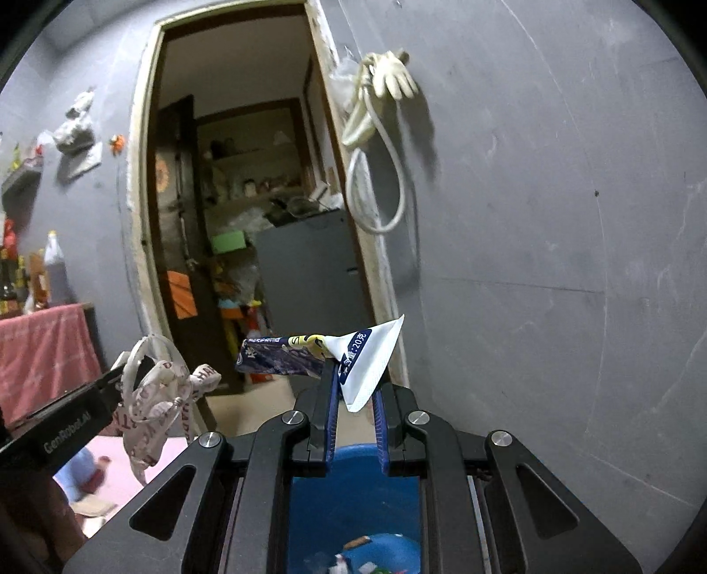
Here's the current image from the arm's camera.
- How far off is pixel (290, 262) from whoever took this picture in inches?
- about 43.7 inches
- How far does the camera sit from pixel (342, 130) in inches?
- about 30.1 inches
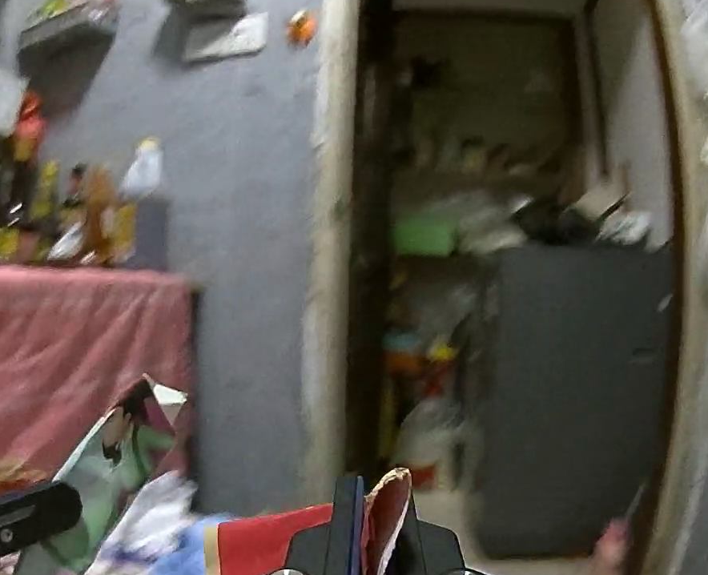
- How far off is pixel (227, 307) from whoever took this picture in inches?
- about 34.9 inches
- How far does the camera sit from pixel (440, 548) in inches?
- about 3.6 inches
